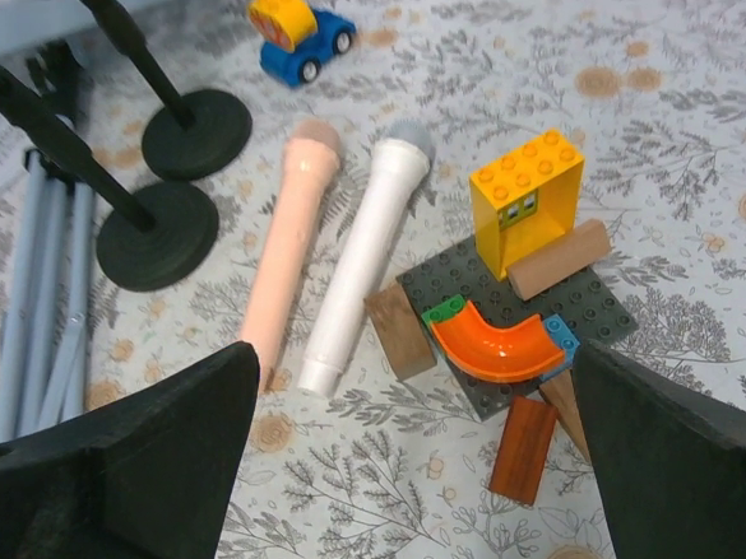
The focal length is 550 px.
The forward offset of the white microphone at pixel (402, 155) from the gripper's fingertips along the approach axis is 274 mm.
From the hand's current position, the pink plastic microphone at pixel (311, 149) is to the left.
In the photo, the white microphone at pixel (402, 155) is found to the left of the gripper.
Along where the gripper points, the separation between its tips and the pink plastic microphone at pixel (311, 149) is 292 mm.
